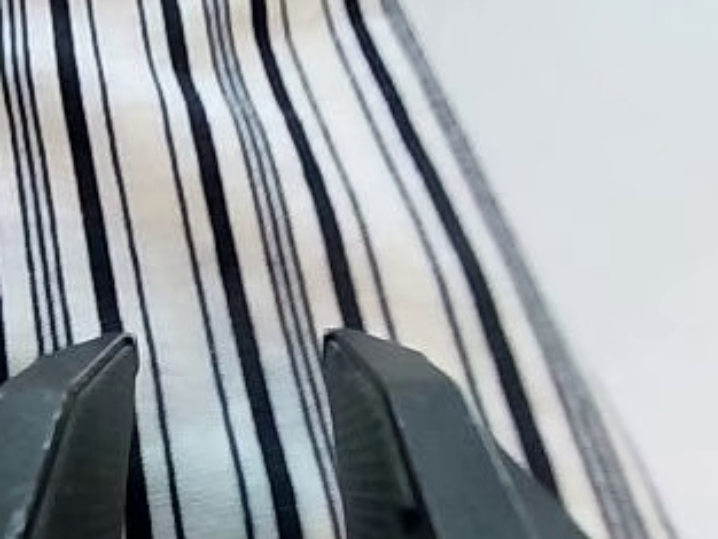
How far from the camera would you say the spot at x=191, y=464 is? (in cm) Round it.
11
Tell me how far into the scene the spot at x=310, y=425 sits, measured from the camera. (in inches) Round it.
4
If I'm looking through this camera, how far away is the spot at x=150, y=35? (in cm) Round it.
15
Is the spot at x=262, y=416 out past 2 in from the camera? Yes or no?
Yes.
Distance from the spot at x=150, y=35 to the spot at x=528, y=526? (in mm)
129
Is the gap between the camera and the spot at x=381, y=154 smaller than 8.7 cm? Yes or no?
No.
